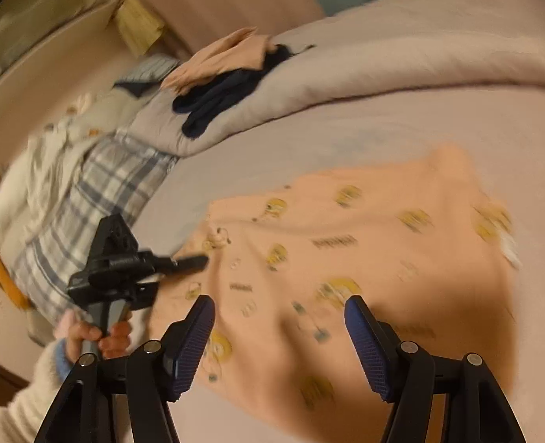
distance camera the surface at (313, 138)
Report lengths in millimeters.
Roughly 349mm

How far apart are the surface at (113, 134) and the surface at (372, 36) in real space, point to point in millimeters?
Roughly 904mm

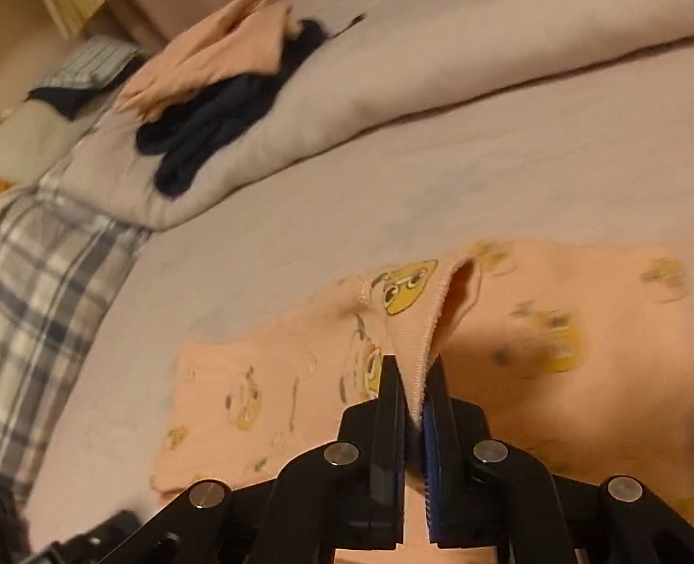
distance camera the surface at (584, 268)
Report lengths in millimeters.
Roughly 202mm

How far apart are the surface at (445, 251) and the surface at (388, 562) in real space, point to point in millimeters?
Roughly 200mm

